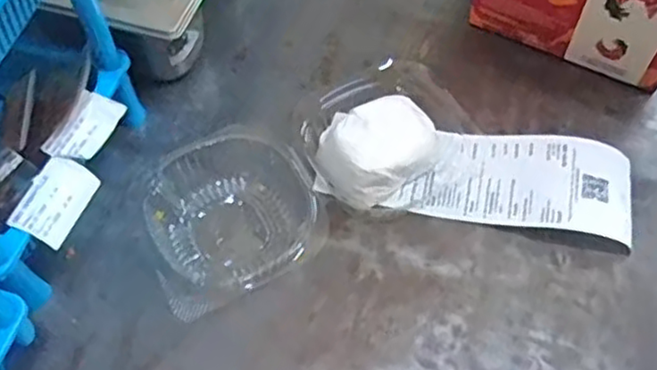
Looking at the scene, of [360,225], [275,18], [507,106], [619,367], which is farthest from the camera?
[275,18]

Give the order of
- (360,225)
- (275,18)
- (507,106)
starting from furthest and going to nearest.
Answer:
(275,18) > (507,106) > (360,225)

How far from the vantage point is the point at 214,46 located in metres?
0.602

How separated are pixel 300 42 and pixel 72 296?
288mm

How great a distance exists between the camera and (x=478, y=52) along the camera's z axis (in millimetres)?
601

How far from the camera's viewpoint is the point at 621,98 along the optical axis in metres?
0.581

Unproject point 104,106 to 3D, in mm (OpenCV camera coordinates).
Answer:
(-159, -55, 486)

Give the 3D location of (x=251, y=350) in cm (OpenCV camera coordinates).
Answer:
(-5.3, 11.3, 46.6)

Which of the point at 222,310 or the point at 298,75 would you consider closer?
the point at 222,310

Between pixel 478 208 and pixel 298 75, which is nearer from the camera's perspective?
pixel 478 208

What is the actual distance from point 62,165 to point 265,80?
7.49 inches

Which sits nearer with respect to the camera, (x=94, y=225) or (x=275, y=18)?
(x=94, y=225)

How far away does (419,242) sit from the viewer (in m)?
0.507

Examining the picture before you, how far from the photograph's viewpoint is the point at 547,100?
566mm

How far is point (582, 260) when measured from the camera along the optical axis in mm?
497

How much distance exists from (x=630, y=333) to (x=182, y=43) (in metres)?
0.393

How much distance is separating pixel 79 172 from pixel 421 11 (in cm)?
32.3

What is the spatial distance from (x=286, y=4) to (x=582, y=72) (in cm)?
27.2

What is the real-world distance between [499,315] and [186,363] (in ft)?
0.717

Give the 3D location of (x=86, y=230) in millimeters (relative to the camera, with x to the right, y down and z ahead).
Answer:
(-181, 34, 512)

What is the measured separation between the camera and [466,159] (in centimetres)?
53.6

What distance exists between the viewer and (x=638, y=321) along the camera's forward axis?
47.2 cm

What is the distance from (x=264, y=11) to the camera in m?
0.632
